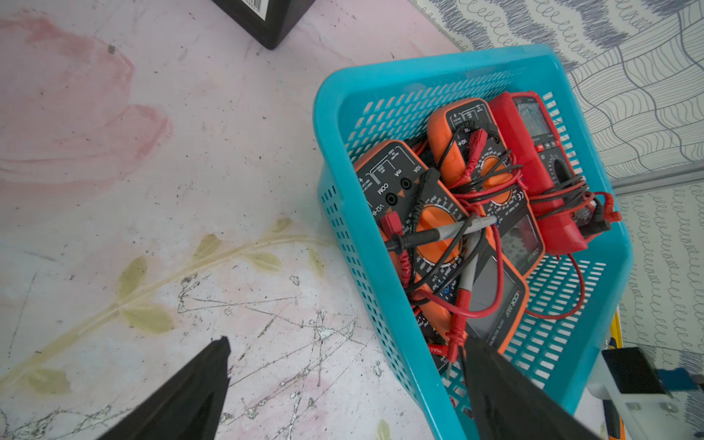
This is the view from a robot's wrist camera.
Question: Quick one: fingertip distance to the multimeter seen at (521,240), in mm?
Answer: 232 millimeters.

Question: Which way should the end effector shift to line up with the basket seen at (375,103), left or right?
Answer: I'm going with right.

Question: What is the vertical displacement of the basket from the gripper axis in the tool frame, in mm?
Answer: That's 75 millimeters up, gripper frame.

